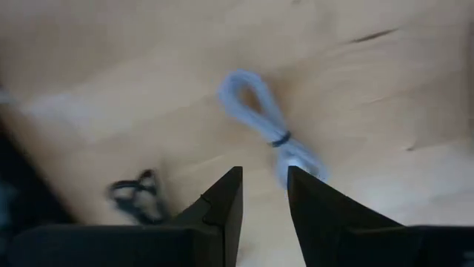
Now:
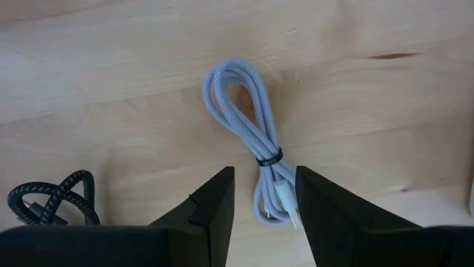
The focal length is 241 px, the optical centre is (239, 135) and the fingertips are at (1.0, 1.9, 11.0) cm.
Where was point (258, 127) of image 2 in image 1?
[267, 118]
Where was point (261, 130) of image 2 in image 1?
[270, 120]
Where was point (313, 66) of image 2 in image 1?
[306, 59]
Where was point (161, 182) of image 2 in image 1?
[204, 170]
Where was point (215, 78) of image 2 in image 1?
[226, 88]
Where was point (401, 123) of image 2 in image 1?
[394, 91]
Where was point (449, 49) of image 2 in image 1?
[425, 19]
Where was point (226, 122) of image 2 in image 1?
[240, 119]
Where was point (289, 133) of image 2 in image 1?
[296, 117]
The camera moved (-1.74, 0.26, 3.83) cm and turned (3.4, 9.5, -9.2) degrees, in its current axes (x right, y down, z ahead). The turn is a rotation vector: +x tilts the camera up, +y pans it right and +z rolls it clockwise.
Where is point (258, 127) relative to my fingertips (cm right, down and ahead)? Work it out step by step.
In image 1: (267, 118)
Lens distortion: small
Without the rotation = (267, 118) rotated by (-3.4, -9.5, 9.2) degrees = (228, 134)
Shift in x = 228 - 258 = -30 px
Pixels from centre = 228 - 239 = -11 px
Depth = (focal length · move right - pixels from centre · move ahead) / shift = (241 · (-1.74) - (-11) · 3.83) / (-30) = (-419.34 - (-42.13)) / (-30) = -377.21 / (-30) = 12.6 cm
Right of the camera = (x - centre x) · depth / focal length = (258 - 239) · 12.6 / 241 = 1.0 cm
Down from the camera = (y - centre y) · depth / focal length = (127 - 135) · 12.6 / 241 = -0.4 cm
From the fingertips = (right, down, depth) - fingertips = (1.0, -0.4, 12.6) - (1.0, 1.9, 11.0) = (0.0, -2.3, 1.6) cm
Between the fingers? no
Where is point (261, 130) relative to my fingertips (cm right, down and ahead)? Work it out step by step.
In image 1: (270, 120)
Lens distortion: small
Without the rotation = (270, 120) rotated by (-3.4, -9.5, 9.2) degrees = (231, 136)
Shift in x = 231 - 261 = -30 px
Pixels from centre = 231 - 239 = -8 px
Depth = (focal length · move right - pixels from centre · move ahead) / shift = (241 · (-1.74) - (-8) · 3.83) / (-30) = (-419.34 - (-30.64)) / (-30) = -388.7 / (-30) = 13.0 cm
Right of the camera = (x - centre x) · depth / focal length = (261 - 239) · 13.0 / 241 = 1.2 cm
Down from the camera = (y - centre y) · depth / focal length = (130 - 135) · 13.0 / 241 = -0.3 cm
From the fingertips = (right, down, depth) - fingertips = (1.2, -0.3, 13.0) - (1.0, 1.9, 11.0) = (0.2, -2.2, 2.0) cm
Between the fingers? no
